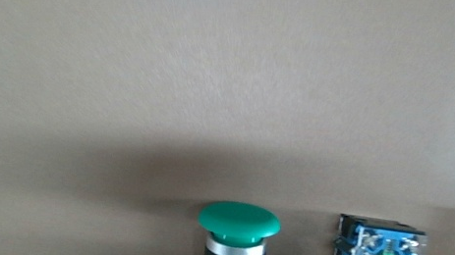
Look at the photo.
Across, is the green-capped button located at column 239, row 225 bigger than 0.02m? Write 1 for yes and 0 for no.
1
